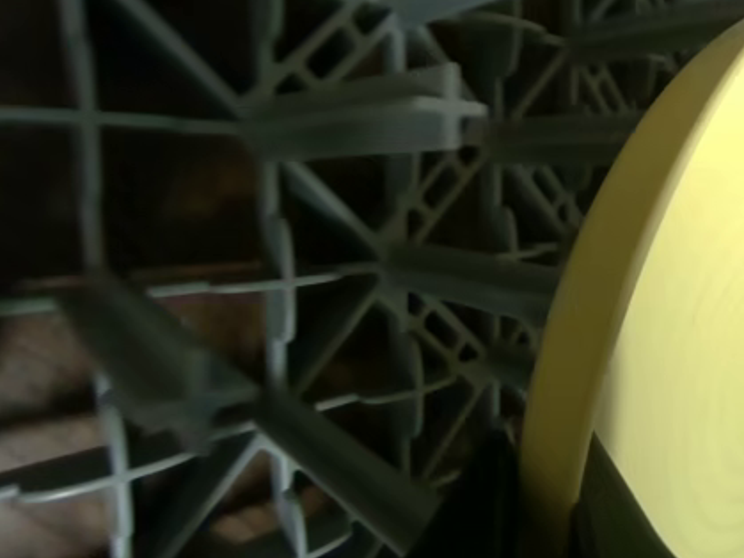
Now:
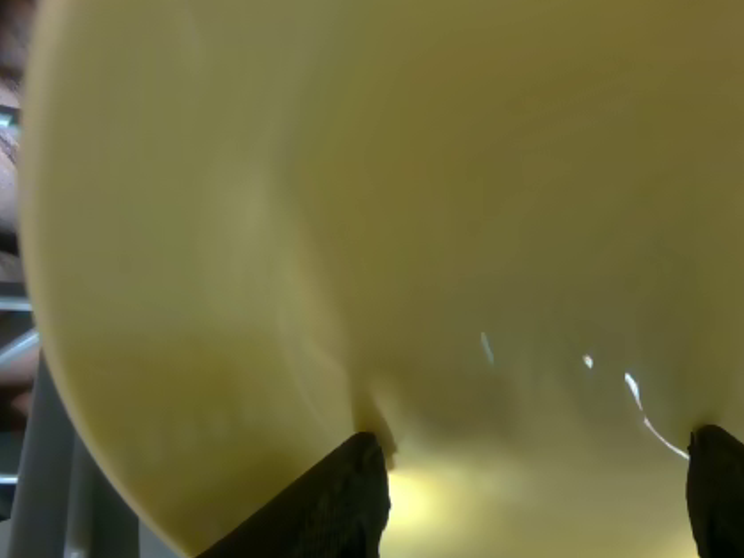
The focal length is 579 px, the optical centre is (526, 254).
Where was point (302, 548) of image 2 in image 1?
on the gripper
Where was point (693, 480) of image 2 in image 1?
on the gripper
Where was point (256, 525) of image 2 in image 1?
on the gripper
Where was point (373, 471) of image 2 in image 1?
on the gripper
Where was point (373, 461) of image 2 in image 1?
on the gripper
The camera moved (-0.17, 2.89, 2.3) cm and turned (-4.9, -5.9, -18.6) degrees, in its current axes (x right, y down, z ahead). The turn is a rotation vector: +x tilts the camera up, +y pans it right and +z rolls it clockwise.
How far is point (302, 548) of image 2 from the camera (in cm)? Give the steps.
Same point in image 1: it moves with the camera, so can't triangulate
Depth ≈ 6.6 cm
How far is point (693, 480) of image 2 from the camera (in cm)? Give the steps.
Same point in image 1: it moves with the camera, so can't triangulate
Depth ≈ 8.1 cm
